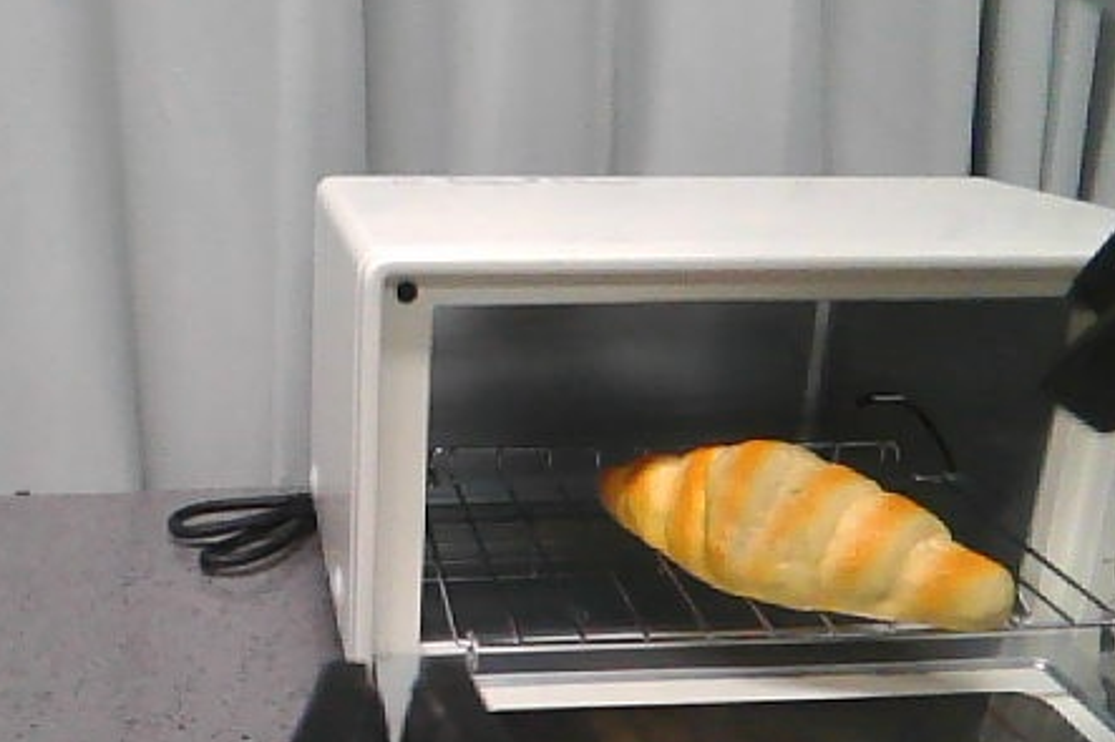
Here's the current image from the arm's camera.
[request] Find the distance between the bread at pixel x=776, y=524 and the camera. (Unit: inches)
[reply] I'd say 17.7 inches.
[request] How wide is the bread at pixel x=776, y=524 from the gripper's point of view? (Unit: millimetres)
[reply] I'd put it at 57 millimetres.
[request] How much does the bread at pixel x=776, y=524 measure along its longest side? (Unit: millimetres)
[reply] Estimated 155 millimetres.
